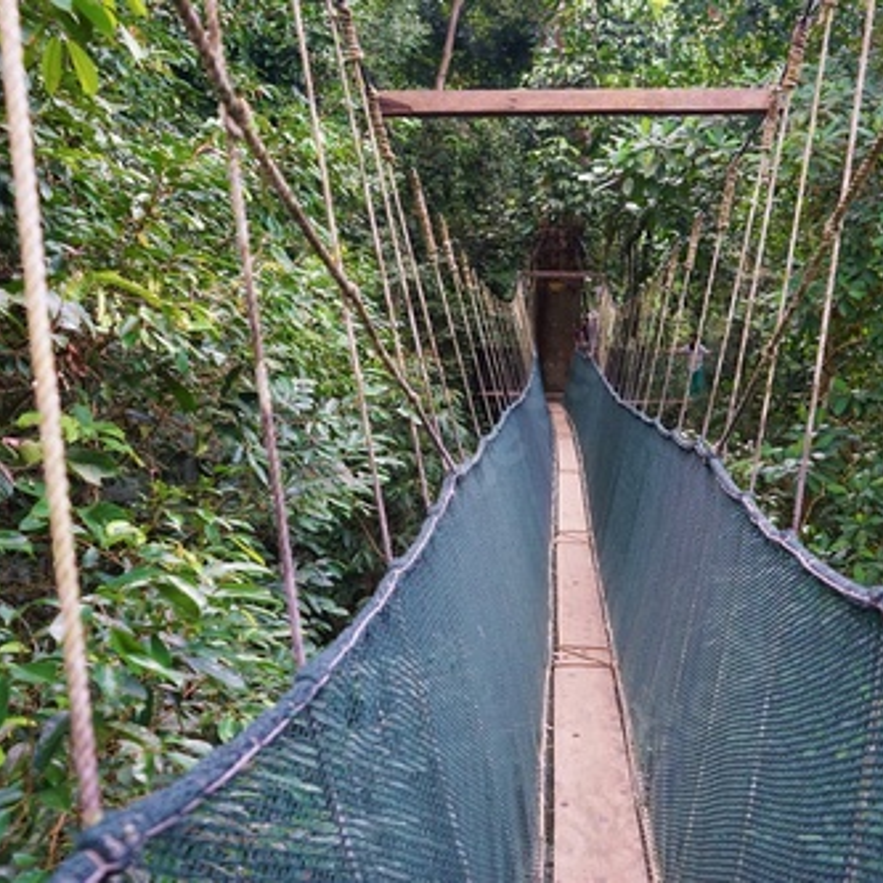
Would you say the wooden crossbeam joint located at (579,104) or the rope located at (375,221) is farther from the camera?
Answer: the wooden crossbeam joint
Which is farther out, the surface at (35,579) or the surface at (316,499)?
Answer: the surface at (316,499)
What's the distance from my viewpoint to the surface at (6,399)?
Answer: 3.18 m
How far is the surface at (59,110) from me, looking through this camera?
Answer: 3.26 m
Distance between the surface at (6,399) and the wooden crossbeam joint located at (579,104) please
Answer: 2.66 m
